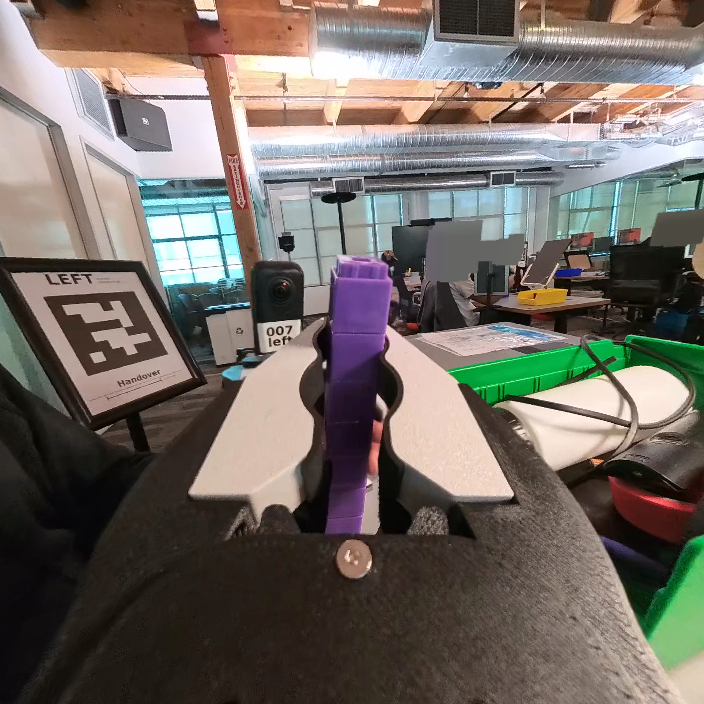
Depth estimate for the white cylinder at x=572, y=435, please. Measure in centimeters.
26.4 centimeters.

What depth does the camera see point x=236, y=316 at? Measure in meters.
3.922 meters.

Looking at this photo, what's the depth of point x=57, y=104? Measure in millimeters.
2427 millimeters.

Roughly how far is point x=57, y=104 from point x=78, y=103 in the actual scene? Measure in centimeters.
35.3 centimeters.

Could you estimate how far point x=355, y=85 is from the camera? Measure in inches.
144.4 inches.

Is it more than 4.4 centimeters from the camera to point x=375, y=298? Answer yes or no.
Yes.

